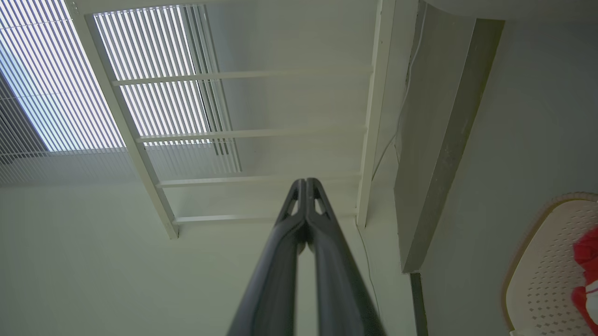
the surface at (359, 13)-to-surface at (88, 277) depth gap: 192 mm.
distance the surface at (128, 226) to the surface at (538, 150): 1435 mm.
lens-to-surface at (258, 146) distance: 1018 mm.
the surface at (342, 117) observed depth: 981 mm.
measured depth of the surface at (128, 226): 1045 mm.
